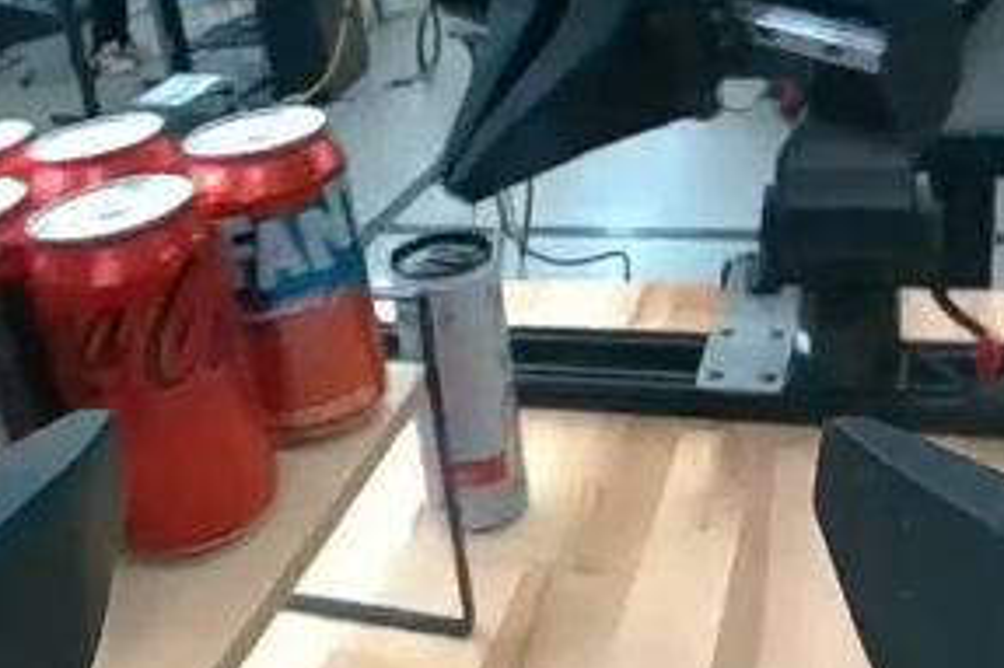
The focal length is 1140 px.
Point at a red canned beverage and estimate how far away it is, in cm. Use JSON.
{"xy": [264, 152], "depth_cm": 41.4}
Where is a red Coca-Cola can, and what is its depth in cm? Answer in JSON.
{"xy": [124, 253], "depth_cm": 35.3}
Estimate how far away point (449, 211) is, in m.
3.339
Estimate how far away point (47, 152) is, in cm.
45.4
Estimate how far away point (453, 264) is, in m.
0.568
